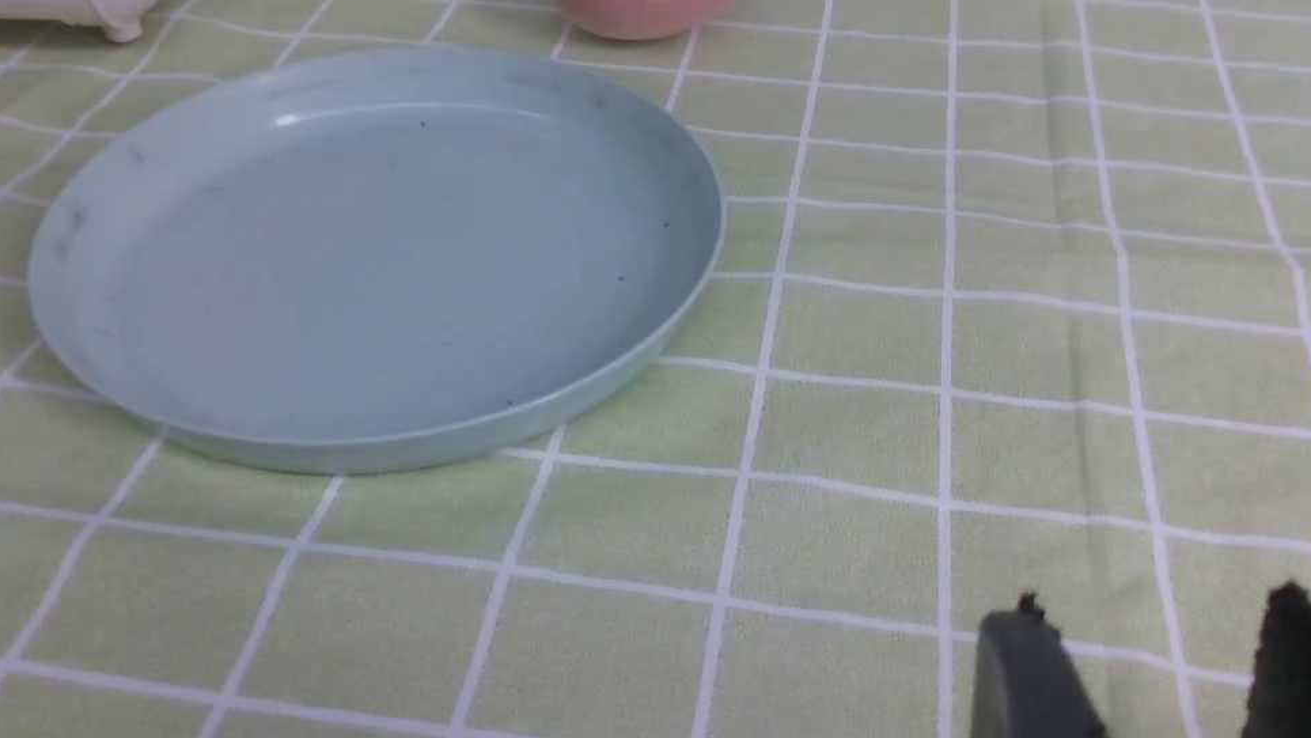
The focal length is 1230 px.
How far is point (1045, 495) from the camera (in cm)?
28.9
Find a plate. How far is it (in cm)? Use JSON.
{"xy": [372, 260], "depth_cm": 35.3}
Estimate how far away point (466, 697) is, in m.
0.25
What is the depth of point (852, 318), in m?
0.34
